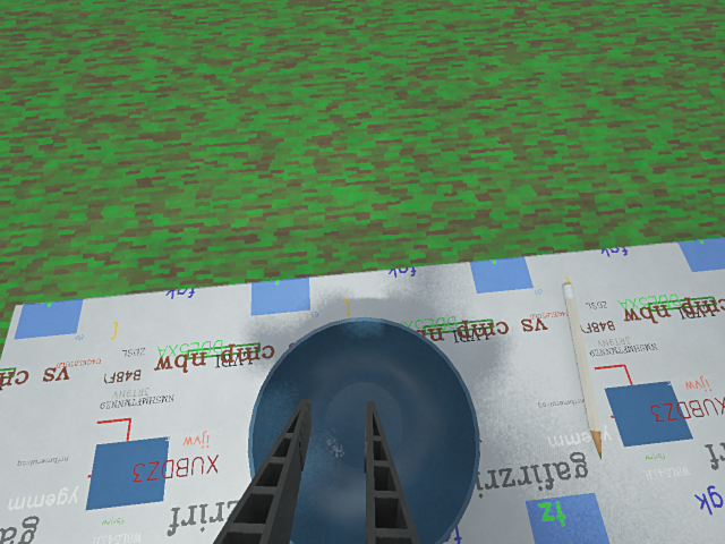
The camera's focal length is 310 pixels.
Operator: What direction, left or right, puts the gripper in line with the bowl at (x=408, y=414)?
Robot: Right.
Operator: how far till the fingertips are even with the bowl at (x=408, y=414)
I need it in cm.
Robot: 9.5 cm.
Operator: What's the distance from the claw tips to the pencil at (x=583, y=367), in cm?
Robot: 24.4 cm.
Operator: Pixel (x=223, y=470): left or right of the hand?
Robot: Left.
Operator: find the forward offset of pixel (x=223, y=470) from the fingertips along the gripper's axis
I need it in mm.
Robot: 67 mm.
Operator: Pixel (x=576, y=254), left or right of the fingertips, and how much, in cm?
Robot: Right by 22.3 cm.
